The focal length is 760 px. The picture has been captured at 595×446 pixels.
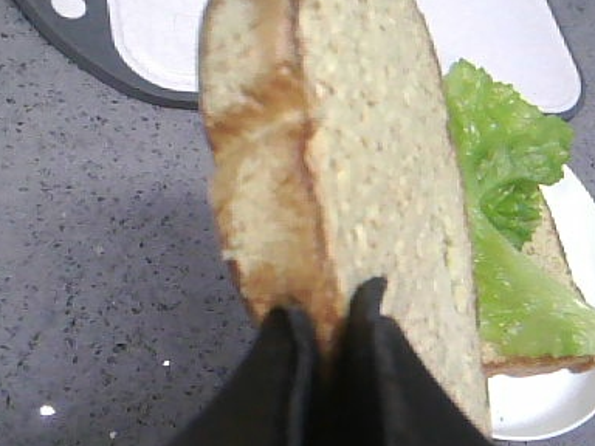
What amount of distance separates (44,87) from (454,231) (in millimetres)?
224

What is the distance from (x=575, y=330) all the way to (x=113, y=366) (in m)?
0.196

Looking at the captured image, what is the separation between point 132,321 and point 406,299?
18.3cm

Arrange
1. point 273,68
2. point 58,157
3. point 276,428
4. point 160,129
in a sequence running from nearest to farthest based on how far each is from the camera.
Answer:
point 276,428, point 273,68, point 58,157, point 160,129

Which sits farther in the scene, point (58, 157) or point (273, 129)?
point (58, 157)

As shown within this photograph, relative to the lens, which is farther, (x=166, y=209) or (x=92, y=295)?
(x=166, y=209)

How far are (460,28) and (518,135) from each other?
0.405 ft

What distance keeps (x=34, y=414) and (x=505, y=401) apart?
0.665ft

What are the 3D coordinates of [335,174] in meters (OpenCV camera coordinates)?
(0.006, -0.008, 0.119)

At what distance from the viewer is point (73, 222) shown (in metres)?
0.312

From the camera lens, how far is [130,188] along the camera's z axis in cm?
32.9

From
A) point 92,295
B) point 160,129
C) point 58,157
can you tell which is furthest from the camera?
point 160,129

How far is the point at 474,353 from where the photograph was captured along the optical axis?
181 mm

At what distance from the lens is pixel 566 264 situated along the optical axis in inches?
15.00

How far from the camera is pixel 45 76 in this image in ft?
1.106

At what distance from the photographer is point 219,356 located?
310 millimetres

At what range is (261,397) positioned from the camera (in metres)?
0.092

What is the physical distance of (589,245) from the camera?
40.7 centimetres

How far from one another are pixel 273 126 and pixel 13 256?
21.0cm

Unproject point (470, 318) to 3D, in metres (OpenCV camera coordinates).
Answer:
(0.041, 0.023, 0.180)

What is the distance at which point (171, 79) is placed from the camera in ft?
1.170

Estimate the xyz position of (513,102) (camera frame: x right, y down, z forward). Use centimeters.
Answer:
(10.7, -5.9, 36.9)

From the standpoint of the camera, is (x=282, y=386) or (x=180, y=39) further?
(x=180, y=39)
